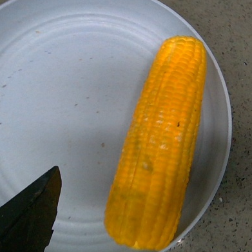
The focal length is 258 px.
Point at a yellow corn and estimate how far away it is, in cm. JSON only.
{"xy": [160, 141], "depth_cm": 16.7}
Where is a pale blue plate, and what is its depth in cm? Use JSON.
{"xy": [31, 105], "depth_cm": 21.2}
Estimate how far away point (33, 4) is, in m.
0.209
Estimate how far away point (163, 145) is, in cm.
16.6
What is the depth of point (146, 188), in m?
0.160
